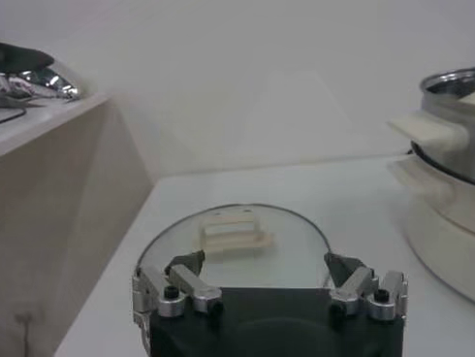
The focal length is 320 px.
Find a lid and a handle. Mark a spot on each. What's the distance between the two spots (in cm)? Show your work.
Lid: pixel (266, 246), depth ≈ 48.5 cm
Handle: pixel (442, 135), depth ≈ 30.2 cm
Gap in the image plane ≈ 21.7 cm
Depth gap = 48.5 - 30.2 = 18.3 cm
Straight-line distance = √(gap in the image plane² + depth gap²) = √(21.7² + 18.3²) = 28.4 cm
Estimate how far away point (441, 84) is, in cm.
41.5
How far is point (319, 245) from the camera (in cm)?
47.5
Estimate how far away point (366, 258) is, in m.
0.443
